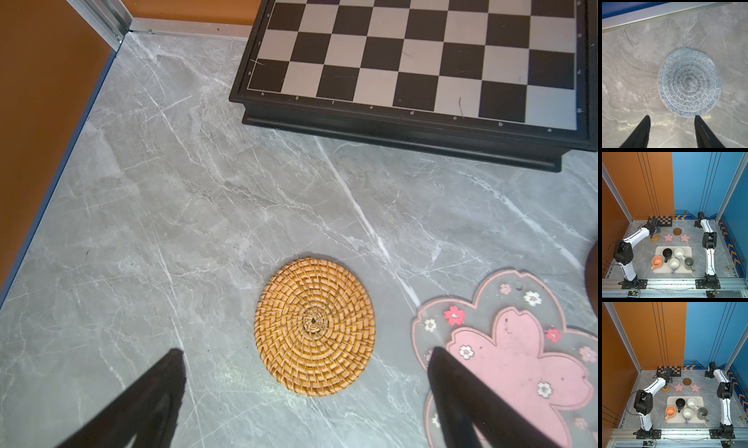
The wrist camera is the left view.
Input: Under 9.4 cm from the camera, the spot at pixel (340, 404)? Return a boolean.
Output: False
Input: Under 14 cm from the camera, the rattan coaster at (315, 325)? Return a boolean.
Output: False
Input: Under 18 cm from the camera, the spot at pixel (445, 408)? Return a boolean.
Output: True
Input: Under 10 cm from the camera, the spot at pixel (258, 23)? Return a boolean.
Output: False
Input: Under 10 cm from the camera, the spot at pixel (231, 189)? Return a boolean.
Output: False
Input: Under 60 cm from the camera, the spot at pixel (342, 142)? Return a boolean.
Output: True
